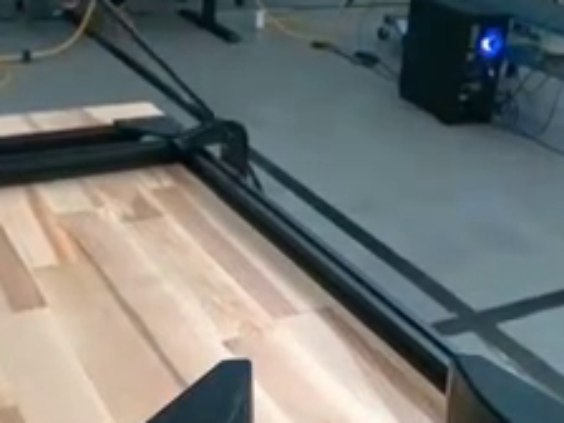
1. Say how far the point at (96, 66) is from the point at (366, 242). I need it in cm. Roughly is fine. Digits only.
196
2. What's the camera-distance offset of the point at (96, 66) beyond the point at (192, 308) in cm? Roughly is fine. Digits only.
342
3. The point at (74, 411) vs the point at (338, 195): is the first one farther from the camera? Return a boolean.
False
4. Distance of the point at (366, 242) from the lens in cm? Roughly is fine. Digits only.
259
5. I'm checking: the point at (439, 346) further than 100 cm from the camera? Return a boolean.
False
